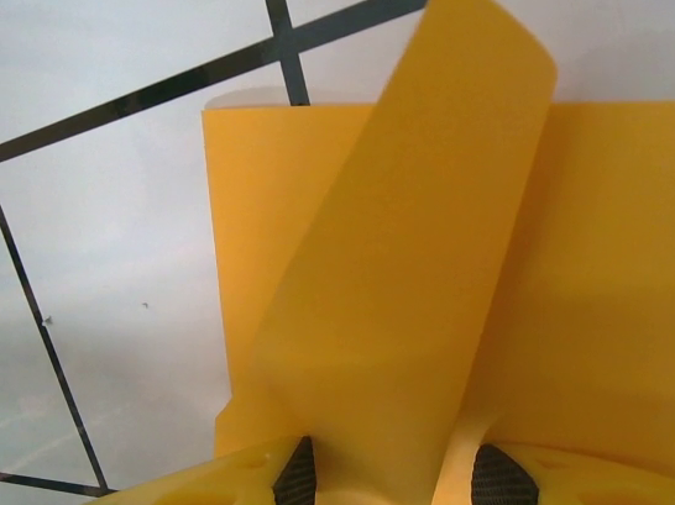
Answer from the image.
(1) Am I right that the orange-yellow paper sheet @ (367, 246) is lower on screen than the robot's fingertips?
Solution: No.
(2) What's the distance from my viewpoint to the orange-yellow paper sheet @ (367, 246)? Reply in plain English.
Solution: Roughly 3.2 in.
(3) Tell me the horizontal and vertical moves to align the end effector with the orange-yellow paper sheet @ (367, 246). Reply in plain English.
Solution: Move the gripper 0.3 in left and 1.6 in up.
